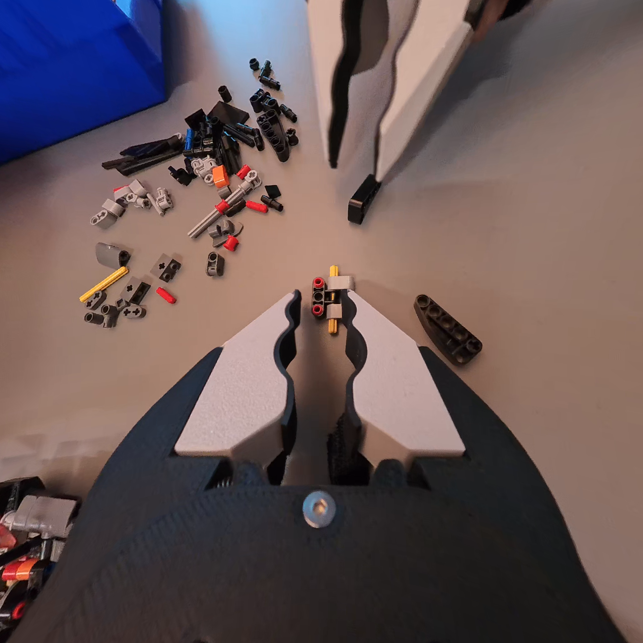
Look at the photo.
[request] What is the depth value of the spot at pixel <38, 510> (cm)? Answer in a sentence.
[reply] I'd estimate 13.0 cm.
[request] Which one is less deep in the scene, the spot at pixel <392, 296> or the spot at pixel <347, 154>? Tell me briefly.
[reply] Going with the spot at pixel <392, 296>.
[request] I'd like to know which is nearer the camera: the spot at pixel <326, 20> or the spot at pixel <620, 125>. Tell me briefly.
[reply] The spot at pixel <326, 20>, it seems.
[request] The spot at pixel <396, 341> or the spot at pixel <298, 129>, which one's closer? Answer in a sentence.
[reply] The spot at pixel <396, 341> is the nearer one.
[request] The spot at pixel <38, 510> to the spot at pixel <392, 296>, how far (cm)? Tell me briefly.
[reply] Estimated: 20.6 cm.
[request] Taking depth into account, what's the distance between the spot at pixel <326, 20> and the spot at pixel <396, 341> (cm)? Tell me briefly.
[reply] ~14.5 cm
